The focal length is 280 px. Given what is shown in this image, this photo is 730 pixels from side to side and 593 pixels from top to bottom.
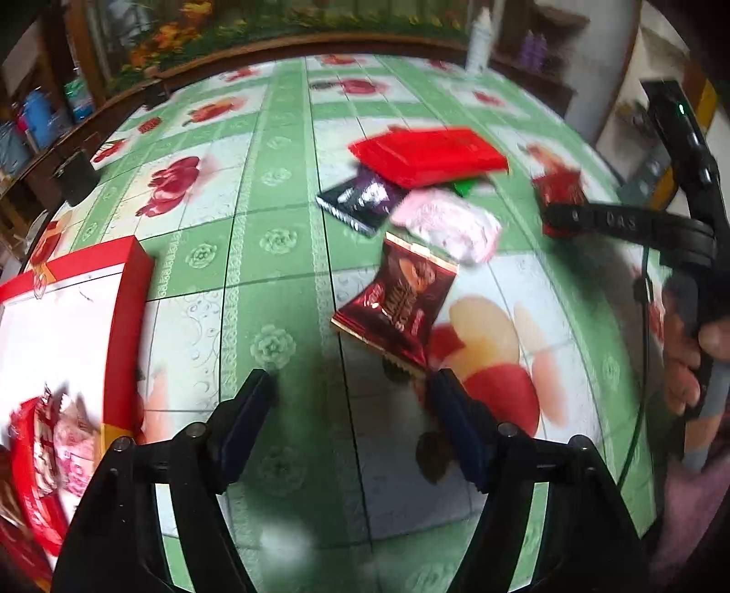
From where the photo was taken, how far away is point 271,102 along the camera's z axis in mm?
286

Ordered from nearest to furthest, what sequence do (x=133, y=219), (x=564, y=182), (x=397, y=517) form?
(x=397, y=517) → (x=564, y=182) → (x=133, y=219)

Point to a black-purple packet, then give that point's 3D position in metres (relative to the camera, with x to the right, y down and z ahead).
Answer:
(361, 201), at (0.006, -0.060, 0.167)

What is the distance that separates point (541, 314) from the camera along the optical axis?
14.1 centimetres

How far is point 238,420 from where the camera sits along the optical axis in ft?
0.259

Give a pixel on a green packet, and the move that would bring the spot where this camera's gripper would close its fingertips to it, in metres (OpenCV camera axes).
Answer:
(466, 186), offset (0.085, -0.119, 0.054)

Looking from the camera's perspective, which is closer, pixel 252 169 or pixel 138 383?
pixel 138 383

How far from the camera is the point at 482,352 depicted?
0.131 metres

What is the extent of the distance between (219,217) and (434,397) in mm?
174

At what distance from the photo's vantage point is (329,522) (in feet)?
0.300

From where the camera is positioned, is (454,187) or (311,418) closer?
(311,418)

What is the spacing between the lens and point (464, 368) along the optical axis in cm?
12.7

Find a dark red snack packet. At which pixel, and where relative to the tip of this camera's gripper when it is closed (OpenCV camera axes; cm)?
[397, 306], offset (2.2, -3.2, 0.0)

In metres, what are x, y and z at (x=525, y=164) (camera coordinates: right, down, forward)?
(0.180, -0.139, 0.225)

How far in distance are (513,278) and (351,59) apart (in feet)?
1.764

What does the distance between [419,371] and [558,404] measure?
0.280 feet

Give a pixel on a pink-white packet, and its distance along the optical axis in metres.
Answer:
[450, 228], 0.156 metres

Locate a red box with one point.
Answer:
(69,347)

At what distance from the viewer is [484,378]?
12.4cm

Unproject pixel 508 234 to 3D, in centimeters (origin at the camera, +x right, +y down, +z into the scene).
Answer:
(11.0, -4.6, 17.2)

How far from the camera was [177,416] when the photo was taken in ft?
0.366

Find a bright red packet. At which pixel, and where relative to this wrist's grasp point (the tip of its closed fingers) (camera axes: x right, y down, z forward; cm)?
(429, 153), offset (5.1, -13.0, 3.1)

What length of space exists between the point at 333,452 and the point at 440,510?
0.182 ft
